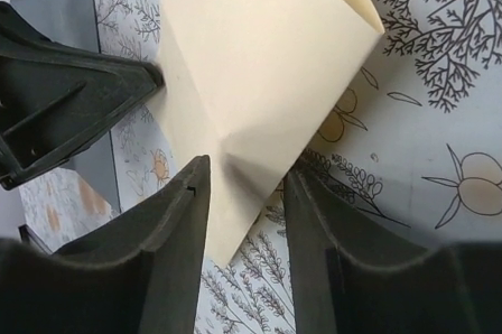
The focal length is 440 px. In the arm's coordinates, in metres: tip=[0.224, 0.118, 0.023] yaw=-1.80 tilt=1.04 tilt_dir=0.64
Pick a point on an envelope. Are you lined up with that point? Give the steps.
Envelope: pixel (270, 26)
Going straight down, the gripper lands at: (254, 163)
Offset right in the picture ≈ 0.008 m
Offset up in the picture ≈ 0.047 m
Picture right, in the arm's axes = (cos(yaw), sin(yaw)) = (cos(-1.80), sin(-1.80)) = (-0.227, -0.974)
Picture up, in the arm's axes = (-sin(yaw), cos(yaw)) = (0.974, -0.227)
Move = offset right × picture right + offset up × picture up = 0.008 × (-0.227, -0.974) + 0.047 × (0.974, -0.227) = (0.044, -0.018) m
Goal = tip + move = (0.224, 0.118) + (0.044, -0.018) = (0.268, 0.100) m
Distance to move = √(0.044² + (-0.018)²) = 0.048 m
Lined up (within 0.02 m)? 0.048 ≥ 0.02, so no
